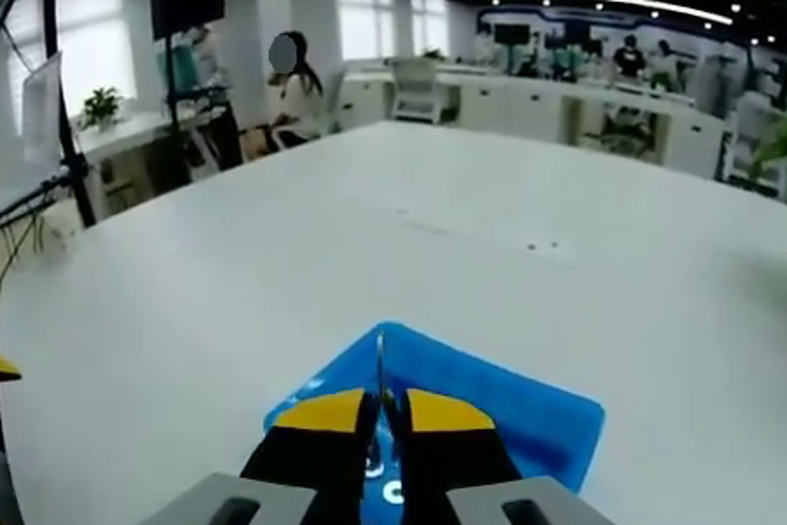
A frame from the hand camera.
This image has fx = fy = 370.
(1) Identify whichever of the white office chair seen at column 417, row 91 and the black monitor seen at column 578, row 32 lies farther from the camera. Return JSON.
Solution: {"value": "black monitor"}
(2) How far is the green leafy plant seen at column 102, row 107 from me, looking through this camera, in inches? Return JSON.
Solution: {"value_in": 88.7}
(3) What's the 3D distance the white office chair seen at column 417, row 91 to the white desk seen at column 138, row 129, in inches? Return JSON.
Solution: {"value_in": 83.0}
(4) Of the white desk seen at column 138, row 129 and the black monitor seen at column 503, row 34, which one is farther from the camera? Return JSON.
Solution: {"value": "black monitor"}
